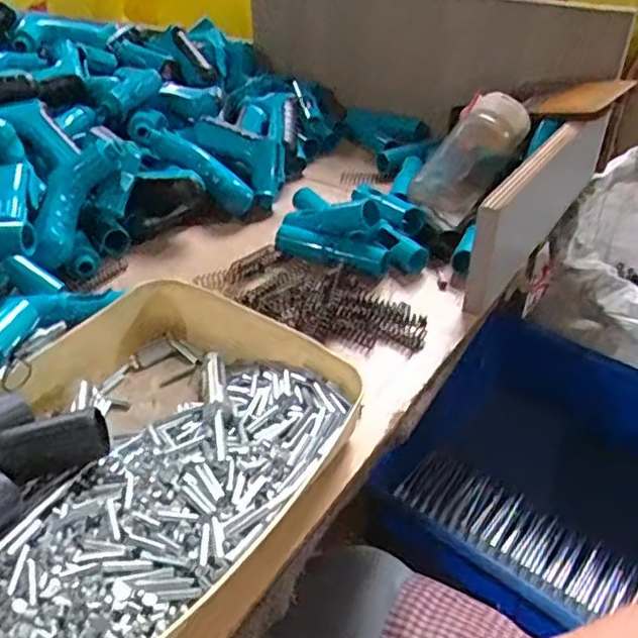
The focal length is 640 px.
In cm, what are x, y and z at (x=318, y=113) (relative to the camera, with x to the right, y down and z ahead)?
(-0.1, -28.5, 88.2)

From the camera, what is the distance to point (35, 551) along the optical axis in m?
0.348

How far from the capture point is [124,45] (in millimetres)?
904

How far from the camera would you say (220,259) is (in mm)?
706

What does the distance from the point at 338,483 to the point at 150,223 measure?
1.256 feet

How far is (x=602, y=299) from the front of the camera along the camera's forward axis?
70.5 centimetres

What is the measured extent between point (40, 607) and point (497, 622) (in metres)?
0.364

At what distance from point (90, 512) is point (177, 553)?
0.065 m

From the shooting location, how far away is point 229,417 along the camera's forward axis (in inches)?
17.29

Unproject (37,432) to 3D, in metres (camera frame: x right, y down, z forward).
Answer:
(-0.179, 0.072, 0.405)

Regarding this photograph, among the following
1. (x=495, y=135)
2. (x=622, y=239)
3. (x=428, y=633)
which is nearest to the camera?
(x=428, y=633)

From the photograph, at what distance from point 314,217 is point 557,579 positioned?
0.453 metres

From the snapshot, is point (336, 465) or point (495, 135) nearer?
point (336, 465)

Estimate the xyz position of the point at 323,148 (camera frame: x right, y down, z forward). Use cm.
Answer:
(0.6, -23.8, 88.8)

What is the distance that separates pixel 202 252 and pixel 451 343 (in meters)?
0.306

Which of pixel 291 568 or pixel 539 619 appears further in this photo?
pixel 539 619

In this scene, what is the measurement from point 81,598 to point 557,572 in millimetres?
523

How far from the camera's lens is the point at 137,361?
51.8cm

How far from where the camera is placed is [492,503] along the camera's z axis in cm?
75.7

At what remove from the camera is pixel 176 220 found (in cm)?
71.1

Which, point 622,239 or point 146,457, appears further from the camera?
point 622,239

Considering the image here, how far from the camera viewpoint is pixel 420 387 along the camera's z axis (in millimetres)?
512

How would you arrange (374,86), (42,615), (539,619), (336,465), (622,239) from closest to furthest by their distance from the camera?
(42,615), (336,465), (539,619), (622,239), (374,86)
